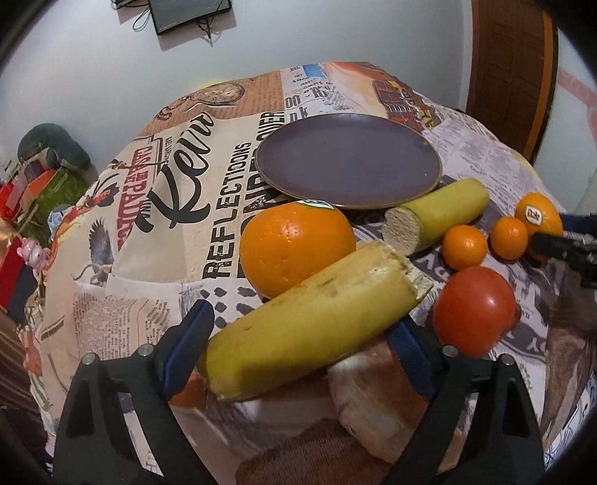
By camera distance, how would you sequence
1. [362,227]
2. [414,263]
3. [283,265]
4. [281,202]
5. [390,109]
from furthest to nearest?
[390,109] > [281,202] > [362,227] > [414,263] > [283,265]

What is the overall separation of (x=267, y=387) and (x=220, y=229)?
13.8 centimetres

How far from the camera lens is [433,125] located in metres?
0.275

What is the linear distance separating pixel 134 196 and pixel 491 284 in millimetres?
355

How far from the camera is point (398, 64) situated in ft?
3.792

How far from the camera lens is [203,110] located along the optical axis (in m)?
0.358

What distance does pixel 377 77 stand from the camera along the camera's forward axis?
1.358 feet

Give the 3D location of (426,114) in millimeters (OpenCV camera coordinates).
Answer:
(214, -211, 300)

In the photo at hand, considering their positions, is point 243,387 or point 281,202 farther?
point 281,202

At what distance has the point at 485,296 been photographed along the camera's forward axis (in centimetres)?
7.8

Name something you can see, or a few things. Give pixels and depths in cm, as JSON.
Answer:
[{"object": "printed tablecloth", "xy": [157, 239], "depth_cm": 19.0}]

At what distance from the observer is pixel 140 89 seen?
81.9 centimetres

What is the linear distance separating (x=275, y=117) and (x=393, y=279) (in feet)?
1.167

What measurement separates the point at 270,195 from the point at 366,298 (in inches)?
5.99

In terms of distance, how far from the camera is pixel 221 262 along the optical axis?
6.59 inches

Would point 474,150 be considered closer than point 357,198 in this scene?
No

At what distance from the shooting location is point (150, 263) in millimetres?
172

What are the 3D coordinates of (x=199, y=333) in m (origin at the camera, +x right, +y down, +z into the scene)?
(-0.043, 0.040, 0.087)
